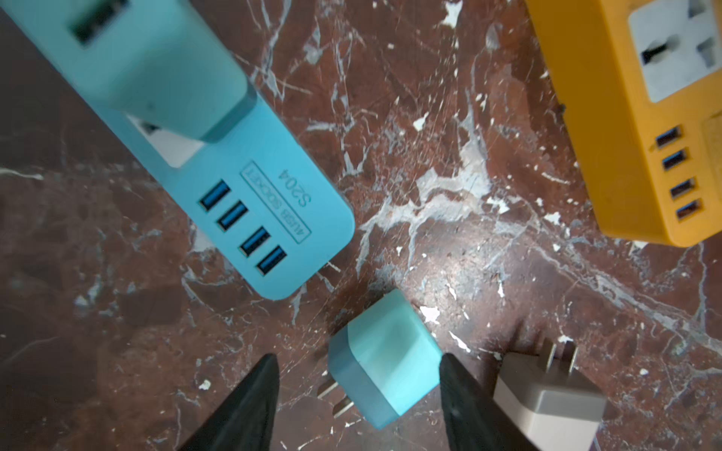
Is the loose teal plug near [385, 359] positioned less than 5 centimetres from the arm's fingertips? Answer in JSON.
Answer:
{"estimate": true}
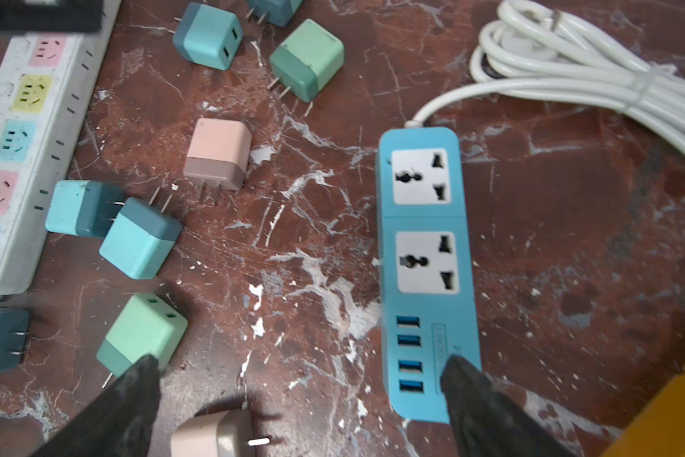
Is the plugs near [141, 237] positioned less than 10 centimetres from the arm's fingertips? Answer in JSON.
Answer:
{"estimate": false}
